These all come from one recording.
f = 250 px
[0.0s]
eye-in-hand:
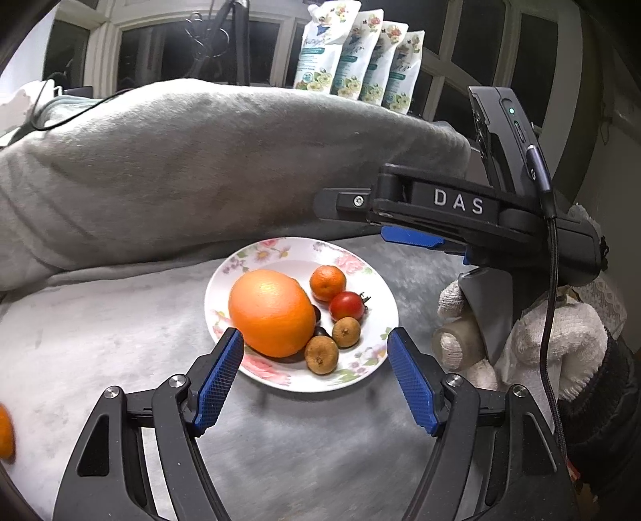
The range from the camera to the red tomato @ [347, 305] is 22.4 centimetres.
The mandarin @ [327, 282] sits 23.8 centimetres from the camera.
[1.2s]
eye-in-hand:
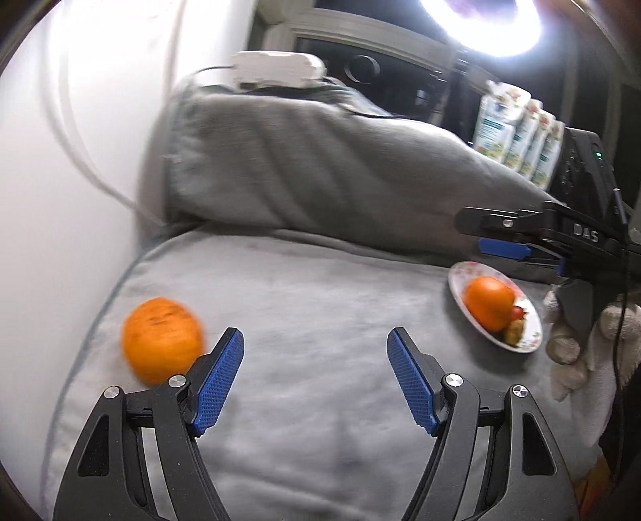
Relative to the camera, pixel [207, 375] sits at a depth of 7.7 centimetres.
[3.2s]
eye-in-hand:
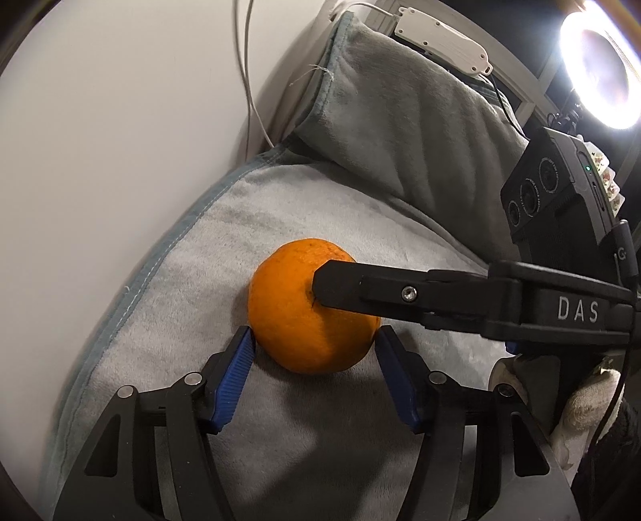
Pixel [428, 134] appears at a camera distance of 23.4 centimetres.
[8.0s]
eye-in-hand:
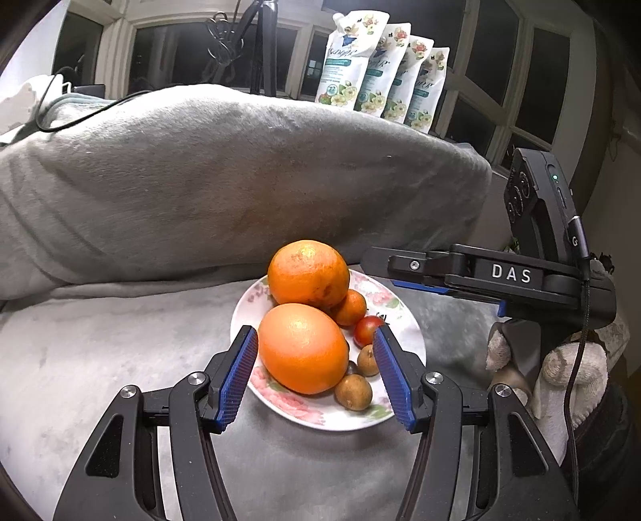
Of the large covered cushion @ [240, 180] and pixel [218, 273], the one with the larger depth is pixel [218, 273].
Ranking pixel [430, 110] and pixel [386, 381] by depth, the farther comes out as pixel [430, 110].
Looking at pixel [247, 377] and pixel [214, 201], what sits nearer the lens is pixel [247, 377].
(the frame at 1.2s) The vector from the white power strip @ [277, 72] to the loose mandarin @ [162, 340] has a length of 33.2 centimetres.
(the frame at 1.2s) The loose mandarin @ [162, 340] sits 14.3 centimetres from the camera.
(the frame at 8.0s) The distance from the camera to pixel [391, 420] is 17.7 centimetres.
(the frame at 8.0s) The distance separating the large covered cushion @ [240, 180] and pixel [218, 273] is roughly 11.5 centimetres.
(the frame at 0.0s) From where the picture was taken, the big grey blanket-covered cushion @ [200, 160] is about 19.4 centimetres away.
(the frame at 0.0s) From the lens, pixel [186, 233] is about 23.7 centimetres away.
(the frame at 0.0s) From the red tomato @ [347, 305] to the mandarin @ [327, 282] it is 3.0 centimetres.
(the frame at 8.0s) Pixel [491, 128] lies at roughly 124.3 centimetres from the camera.
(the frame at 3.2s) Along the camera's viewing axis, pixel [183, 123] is 10.9 centimetres out.
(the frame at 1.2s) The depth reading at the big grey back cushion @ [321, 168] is 28.7 centimetres.
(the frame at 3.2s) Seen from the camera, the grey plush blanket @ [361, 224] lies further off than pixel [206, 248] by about 8.7 centimetres.
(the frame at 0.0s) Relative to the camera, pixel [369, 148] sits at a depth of 27.6 centimetres.
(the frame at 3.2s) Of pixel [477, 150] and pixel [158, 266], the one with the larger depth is pixel [477, 150].
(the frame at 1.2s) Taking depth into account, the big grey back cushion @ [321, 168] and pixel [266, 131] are 8.3 centimetres apart.
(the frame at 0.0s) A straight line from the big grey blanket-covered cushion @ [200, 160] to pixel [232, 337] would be 17.0 centimetres long.
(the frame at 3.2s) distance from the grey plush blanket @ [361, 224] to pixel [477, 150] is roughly 17.5 centimetres
